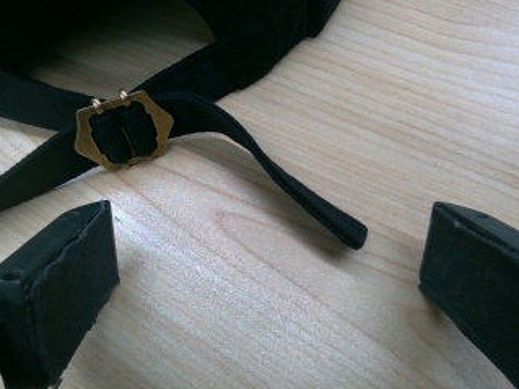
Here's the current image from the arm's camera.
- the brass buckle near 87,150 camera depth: 10.5 centimeters.
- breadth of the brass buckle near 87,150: 2.9 centimeters.
